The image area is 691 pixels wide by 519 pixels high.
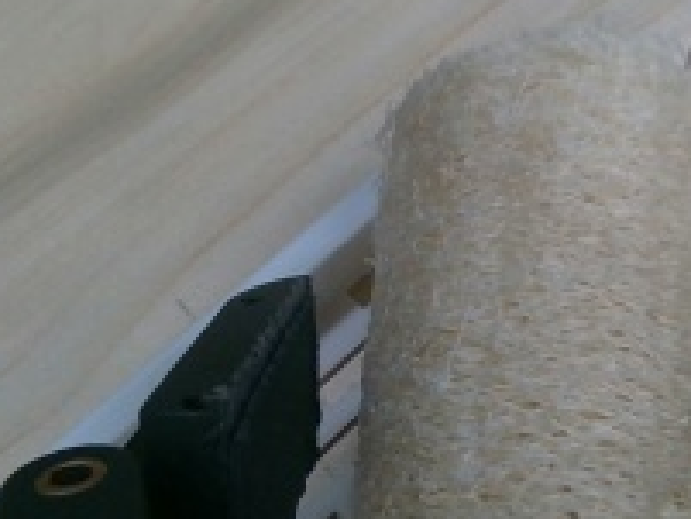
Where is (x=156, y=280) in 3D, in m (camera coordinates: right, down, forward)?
(-0.034, 0.004, 0.144)

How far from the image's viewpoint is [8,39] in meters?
0.172

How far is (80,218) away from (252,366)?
0.087 m

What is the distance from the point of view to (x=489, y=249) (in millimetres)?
79

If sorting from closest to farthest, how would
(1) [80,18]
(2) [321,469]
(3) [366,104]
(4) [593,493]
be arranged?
1. (4) [593,493]
2. (2) [321,469]
3. (3) [366,104]
4. (1) [80,18]

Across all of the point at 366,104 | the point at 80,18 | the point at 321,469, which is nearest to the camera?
the point at 321,469

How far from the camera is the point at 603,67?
3.36 inches

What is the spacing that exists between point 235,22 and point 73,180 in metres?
0.046

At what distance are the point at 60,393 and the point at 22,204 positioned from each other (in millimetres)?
40

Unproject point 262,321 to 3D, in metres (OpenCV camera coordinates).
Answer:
(-0.009, 0.007, 0.085)

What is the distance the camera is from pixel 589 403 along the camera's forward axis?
0.071 m

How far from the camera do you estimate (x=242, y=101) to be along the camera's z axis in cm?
15.5

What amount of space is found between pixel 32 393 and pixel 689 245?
0.113m

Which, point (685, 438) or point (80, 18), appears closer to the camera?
point (685, 438)

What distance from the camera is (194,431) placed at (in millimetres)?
68

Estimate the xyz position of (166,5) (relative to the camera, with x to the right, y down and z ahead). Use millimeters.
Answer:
(-37, -54, 168)

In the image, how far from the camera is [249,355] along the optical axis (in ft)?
0.255

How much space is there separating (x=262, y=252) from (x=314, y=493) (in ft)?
0.149

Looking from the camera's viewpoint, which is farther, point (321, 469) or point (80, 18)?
point (80, 18)

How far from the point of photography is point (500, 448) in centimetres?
7.0

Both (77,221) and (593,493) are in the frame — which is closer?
(593,493)

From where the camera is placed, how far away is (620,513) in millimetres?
66

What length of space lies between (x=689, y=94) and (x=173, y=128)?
0.102 metres
